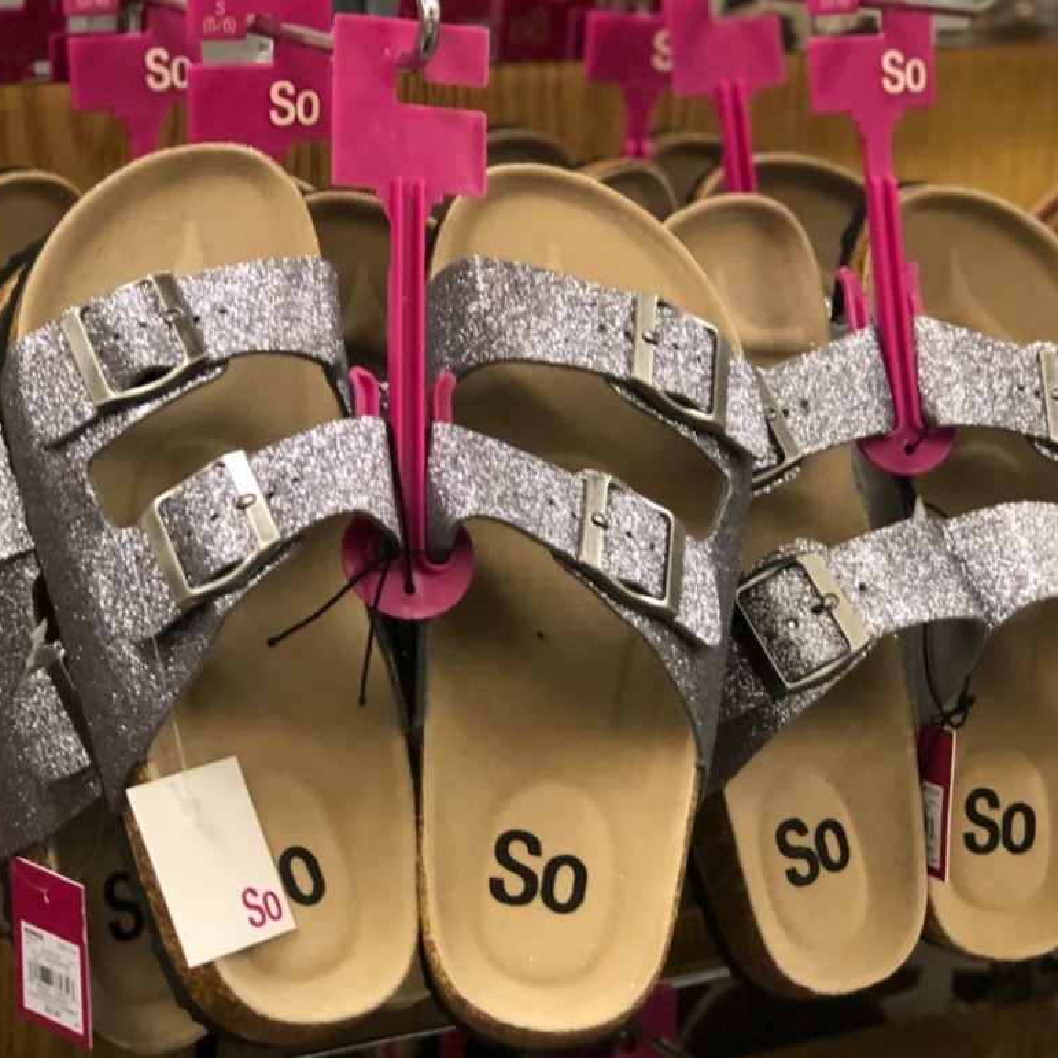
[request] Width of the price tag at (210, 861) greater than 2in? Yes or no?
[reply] No
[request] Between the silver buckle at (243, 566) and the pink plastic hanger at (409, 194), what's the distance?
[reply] About 4.7in
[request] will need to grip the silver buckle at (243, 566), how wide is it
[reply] About 1.2in
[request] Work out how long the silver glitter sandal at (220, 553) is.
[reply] About 9.9in
